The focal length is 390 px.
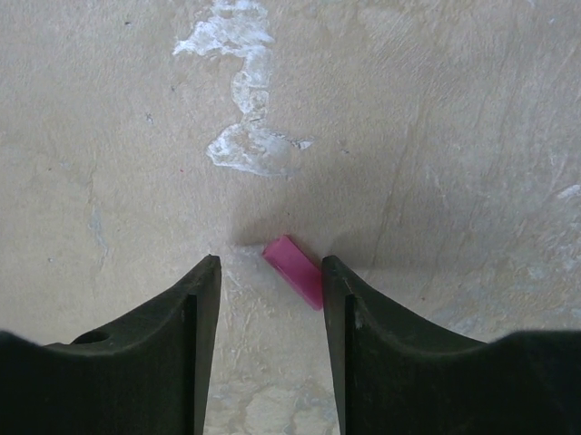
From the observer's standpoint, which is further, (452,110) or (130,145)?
(130,145)

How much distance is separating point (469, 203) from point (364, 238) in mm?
38

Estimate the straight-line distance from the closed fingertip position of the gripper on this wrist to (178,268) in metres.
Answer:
0.05

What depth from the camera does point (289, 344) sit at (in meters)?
0.17

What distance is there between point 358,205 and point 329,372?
0.275ft

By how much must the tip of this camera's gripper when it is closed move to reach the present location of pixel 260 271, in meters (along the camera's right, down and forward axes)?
(-0.005, 0.004, 0.012)

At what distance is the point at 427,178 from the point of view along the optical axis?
0.439 feet

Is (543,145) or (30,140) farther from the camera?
(30,140)

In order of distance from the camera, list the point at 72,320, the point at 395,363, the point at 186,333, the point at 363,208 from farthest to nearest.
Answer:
the point at 72,320 → the point at 363,208 → the point at 186,333 → the point at 395,363

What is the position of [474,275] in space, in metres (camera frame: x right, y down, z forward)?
(0.067, 0.022, 0.145)

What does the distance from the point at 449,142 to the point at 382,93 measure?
0.088 feet

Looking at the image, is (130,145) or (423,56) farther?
(130,145)

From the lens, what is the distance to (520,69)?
0.12m

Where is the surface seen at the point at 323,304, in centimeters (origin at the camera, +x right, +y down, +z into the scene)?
(1.2, 3.3, 14.8)

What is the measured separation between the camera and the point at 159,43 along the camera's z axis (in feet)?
0.43

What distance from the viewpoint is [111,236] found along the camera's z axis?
0.17 meters

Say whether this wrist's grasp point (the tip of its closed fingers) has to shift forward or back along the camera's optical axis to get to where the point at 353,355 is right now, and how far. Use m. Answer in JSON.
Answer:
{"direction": "back", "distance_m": 0.060}

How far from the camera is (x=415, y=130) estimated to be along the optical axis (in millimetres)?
128

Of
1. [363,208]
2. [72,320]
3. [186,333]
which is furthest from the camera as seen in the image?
[72,320]

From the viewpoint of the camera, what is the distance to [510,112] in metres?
0.12

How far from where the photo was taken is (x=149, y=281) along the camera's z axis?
0.17 meters

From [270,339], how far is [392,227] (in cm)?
7.6

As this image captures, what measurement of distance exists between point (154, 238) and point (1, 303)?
4.29 inches

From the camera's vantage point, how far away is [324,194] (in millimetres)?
143

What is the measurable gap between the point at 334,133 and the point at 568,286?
0.326 feet

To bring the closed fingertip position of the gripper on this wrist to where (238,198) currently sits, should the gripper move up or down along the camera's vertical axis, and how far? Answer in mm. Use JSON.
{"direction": "up", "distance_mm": 25}

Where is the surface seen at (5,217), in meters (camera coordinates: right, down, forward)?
(-0.132, 0.000, 0.175)
